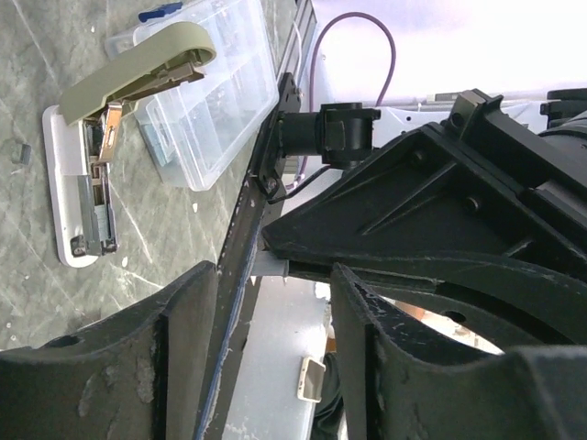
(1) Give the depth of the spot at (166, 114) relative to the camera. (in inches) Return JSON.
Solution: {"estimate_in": 11.7}
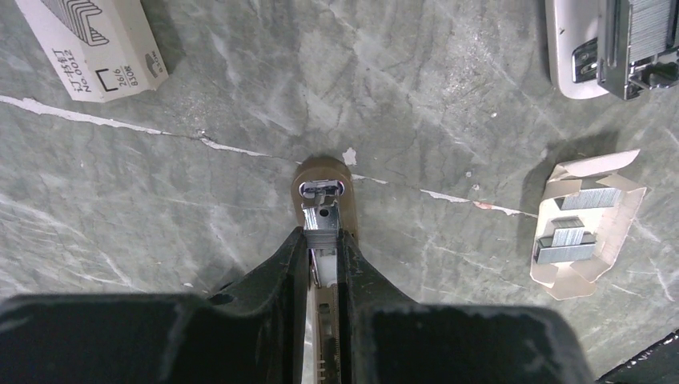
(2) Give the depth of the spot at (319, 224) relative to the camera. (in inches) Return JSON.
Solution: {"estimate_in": 6.0}
